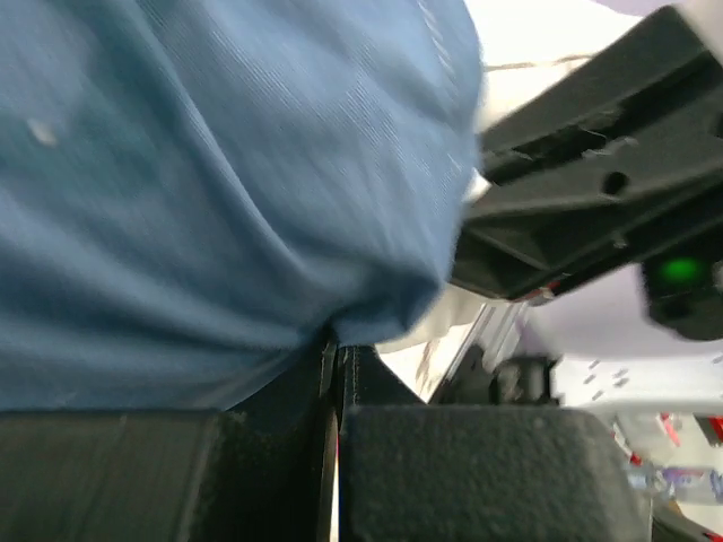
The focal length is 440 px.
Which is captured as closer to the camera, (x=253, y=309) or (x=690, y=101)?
(x=253, y=309)

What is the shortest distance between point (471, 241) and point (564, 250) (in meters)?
0.037

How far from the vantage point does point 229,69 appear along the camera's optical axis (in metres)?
0.074

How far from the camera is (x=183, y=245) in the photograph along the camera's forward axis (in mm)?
89

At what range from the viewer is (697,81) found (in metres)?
0.135

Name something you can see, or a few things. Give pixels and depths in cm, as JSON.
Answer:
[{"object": "pillowcase", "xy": [205, 182], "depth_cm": 8.3}]

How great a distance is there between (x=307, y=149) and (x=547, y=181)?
0.088 m

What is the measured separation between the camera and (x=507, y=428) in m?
0.032

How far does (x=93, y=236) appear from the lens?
8.2 centimetres

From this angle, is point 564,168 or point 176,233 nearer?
point 176,233

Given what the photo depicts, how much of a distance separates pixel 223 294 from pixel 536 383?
0.471 metres

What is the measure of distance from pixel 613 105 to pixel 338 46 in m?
0.106

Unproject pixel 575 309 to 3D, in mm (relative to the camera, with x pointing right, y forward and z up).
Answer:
(375, 787, -59)

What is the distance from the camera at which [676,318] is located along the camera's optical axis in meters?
0.249

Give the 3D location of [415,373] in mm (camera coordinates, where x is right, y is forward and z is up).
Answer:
(63, 568, -123)

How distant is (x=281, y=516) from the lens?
2.10 inches

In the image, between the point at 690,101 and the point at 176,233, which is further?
the point at 690,101

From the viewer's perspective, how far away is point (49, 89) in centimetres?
7.0
